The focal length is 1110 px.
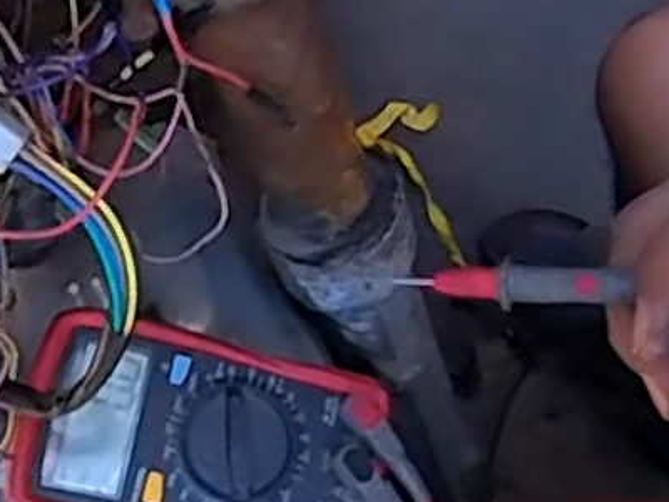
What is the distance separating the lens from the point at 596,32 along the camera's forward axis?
108.9 cm

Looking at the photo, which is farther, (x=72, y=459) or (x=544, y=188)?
(x=544, y=188)

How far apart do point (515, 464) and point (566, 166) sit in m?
0.275

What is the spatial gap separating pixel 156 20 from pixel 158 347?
12.7 cm

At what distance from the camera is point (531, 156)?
1.030 m

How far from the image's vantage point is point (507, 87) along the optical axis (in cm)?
104.5

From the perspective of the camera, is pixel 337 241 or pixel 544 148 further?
pixel 544 148

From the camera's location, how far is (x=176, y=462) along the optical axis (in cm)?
39.2

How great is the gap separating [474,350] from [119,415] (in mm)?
650

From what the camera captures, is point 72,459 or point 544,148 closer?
point 72,459

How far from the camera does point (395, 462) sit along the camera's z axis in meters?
0.398

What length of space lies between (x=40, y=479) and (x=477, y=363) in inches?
26.44

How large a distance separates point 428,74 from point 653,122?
0.513 metres

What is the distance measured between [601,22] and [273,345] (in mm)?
744

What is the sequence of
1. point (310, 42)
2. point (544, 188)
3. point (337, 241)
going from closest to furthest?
point (310, 42)
point (337, 241)
point (544, 188)

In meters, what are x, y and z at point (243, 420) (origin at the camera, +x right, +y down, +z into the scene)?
(-0.033, 0.061, 0.402)

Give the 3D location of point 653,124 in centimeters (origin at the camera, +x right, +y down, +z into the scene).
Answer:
(16.1, -6.4, 56.0)

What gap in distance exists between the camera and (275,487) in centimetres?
39.7

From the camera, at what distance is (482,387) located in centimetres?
100.8

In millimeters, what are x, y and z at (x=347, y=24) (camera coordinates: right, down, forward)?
(12, -217, 1055)

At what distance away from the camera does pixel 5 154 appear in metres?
0.288

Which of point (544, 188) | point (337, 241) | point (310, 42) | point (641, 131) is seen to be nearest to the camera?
point (310, 42)

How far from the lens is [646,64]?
564 mm
